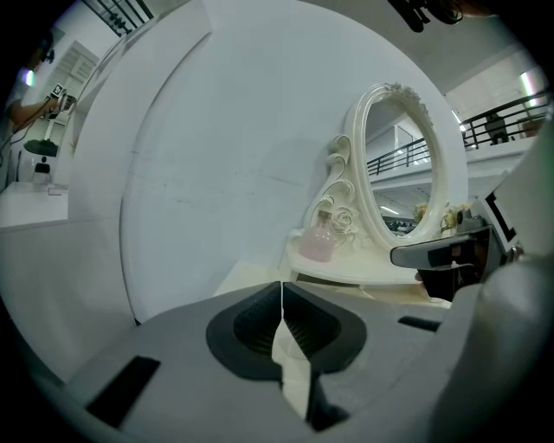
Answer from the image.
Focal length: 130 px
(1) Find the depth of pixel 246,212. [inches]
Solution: 14 inches
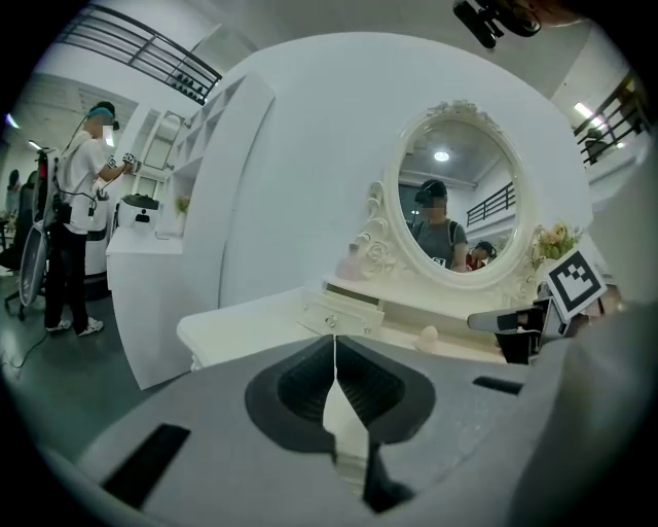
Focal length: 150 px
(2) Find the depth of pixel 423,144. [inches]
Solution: 17 inches
